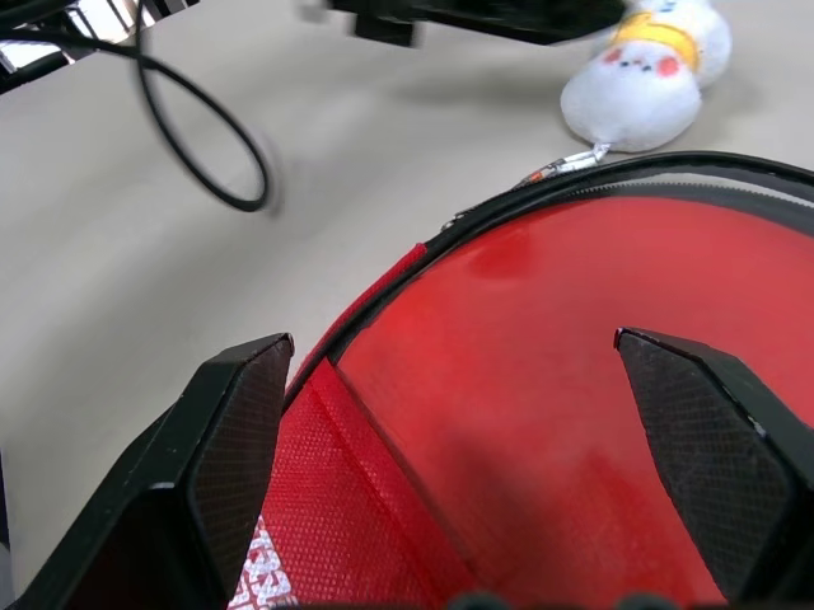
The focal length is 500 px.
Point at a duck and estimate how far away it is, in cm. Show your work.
Position in the image: (650, 83)
Edges: (608, 39), (698, 112)
Apparent size = sqrt((698 - 608)^2 + (112 - 39)^2) = 116 px
Actual size: about 4.8 cm
Depth = focal length * actual size / apparent size = 500 * 4.8 / 116 = 20.7 cm
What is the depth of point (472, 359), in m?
0.155
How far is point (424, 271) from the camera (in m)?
0.186
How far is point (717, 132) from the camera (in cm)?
21.7
